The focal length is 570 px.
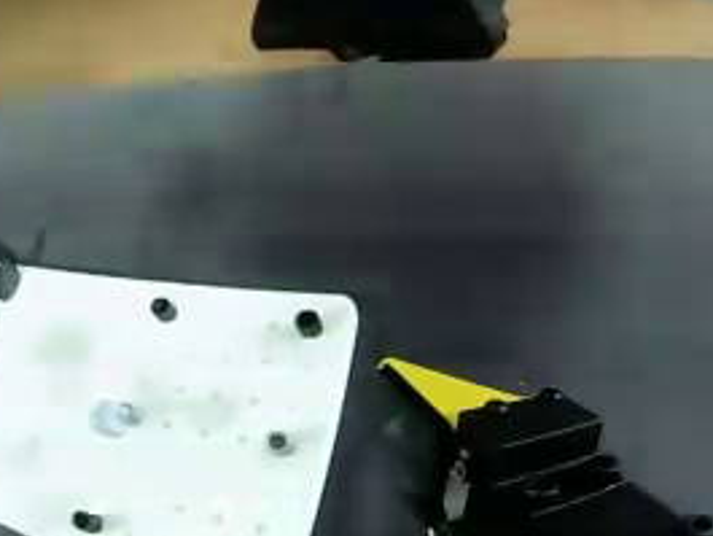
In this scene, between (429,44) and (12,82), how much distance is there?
167.8 cm

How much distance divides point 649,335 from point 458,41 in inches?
32.88

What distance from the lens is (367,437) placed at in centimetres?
25.7

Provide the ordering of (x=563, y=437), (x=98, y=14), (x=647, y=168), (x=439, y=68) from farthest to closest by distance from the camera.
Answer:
(x=98, y=14) > (x=439, y=68) > (x=647, y=168) > (x=563, y=437)

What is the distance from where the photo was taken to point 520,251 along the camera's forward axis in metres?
0.294

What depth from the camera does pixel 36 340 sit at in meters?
0.297

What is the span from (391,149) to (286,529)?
0.725 feet

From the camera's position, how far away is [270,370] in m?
0.273

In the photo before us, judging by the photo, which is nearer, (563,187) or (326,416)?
(326,416)

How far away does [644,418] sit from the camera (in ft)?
0.783

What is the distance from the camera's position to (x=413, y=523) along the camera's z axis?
0.233 metres

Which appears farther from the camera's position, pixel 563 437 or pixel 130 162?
pixel 130 162

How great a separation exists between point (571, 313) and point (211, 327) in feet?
0.603

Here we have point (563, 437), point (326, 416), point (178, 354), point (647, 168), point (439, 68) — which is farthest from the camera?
point (439, 68)

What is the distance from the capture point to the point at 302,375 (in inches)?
10.64

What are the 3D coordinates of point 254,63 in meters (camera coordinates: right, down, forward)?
(-0.289, -0.604, 1.592)

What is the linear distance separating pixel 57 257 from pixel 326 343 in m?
0.194

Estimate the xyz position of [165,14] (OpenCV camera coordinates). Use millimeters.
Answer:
(-662, -914, 1828)

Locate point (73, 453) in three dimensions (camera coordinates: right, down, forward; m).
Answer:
(-0.137, 0.102, 0.258)

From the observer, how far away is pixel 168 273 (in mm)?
319

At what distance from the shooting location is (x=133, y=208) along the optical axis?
35.0cm

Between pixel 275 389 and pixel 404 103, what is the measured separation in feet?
0.655

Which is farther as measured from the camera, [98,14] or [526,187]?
[98,14]
